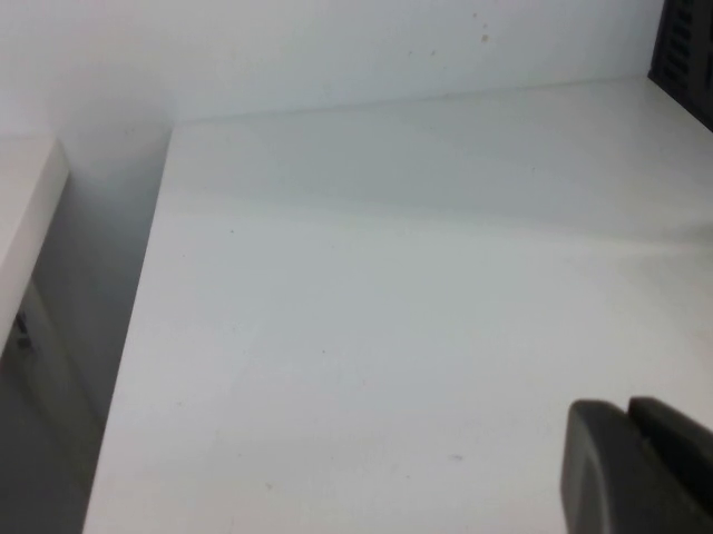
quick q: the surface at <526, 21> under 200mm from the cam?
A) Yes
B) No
B
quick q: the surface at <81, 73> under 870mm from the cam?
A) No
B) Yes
B
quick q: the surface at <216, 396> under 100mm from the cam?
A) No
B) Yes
A
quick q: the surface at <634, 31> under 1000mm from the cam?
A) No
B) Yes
B
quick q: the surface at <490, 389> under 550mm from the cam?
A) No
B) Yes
B
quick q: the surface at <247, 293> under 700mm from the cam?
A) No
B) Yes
B
